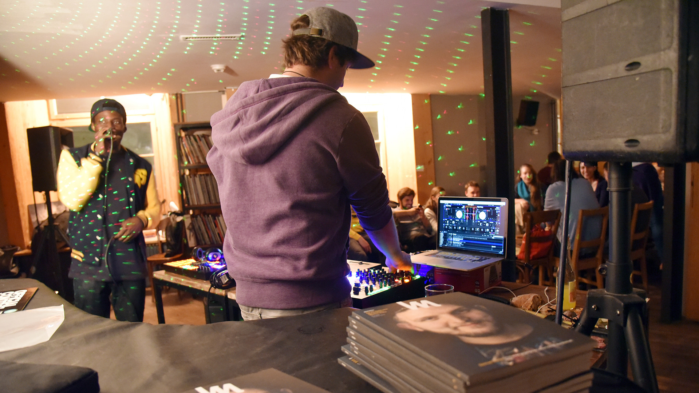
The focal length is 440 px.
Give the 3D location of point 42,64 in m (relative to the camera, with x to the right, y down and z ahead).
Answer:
(-2.63, -1.12, 3.79)

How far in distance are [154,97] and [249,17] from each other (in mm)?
3711

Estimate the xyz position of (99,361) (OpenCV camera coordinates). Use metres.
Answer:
(-0.43, 0.28, 0.76)

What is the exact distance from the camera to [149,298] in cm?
489

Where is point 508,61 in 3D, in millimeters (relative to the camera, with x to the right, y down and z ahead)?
(1058, -896, 2945)

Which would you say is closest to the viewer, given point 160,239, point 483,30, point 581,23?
point 581,23

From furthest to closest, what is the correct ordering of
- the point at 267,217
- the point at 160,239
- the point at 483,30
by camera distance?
1. the point at 160,239
2. the point at 483,30
3. the point at 267,217

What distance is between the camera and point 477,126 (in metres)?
7.51

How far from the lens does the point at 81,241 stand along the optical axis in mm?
2051

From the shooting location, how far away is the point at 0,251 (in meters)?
4.25

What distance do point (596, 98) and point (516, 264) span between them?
10.6ft

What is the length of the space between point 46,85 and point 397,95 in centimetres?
458

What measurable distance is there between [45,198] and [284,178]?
4001 millimetres

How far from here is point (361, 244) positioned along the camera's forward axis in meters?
3.99

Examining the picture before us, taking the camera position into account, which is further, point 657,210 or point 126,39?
point 657,210

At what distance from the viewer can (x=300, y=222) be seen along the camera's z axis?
1030mm

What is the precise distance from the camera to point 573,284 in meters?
1.49

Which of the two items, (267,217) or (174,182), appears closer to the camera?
(267,217)

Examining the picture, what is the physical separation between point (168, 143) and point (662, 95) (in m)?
6.24

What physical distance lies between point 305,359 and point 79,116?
641 cm

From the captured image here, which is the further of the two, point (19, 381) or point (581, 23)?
point (581, 23)

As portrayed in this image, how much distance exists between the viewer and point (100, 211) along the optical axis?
206cm

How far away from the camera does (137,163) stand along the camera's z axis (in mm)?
2172
